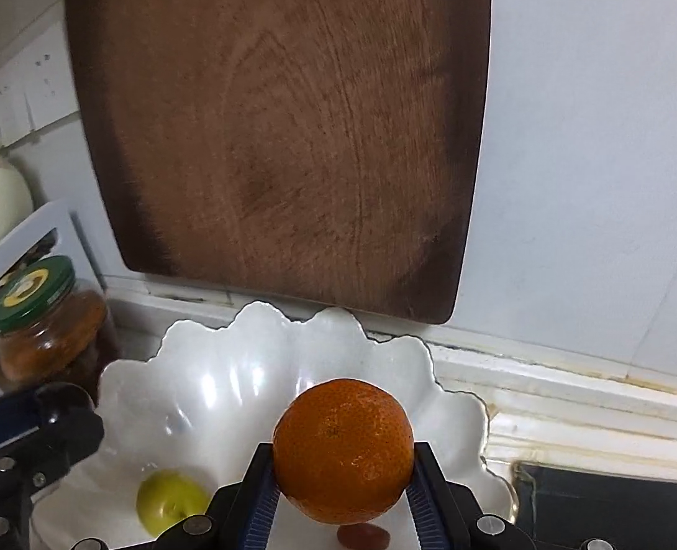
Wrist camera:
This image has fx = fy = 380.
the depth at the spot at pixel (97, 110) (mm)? I'd estimate 214 mm.
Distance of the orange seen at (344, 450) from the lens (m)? 0.092 m from the camera.
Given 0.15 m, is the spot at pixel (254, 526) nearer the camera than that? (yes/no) yes
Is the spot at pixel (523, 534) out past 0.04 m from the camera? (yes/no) yes
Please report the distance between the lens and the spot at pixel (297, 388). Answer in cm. 27.8 cm from the camera.
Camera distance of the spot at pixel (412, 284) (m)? 0.215 m from the camera.
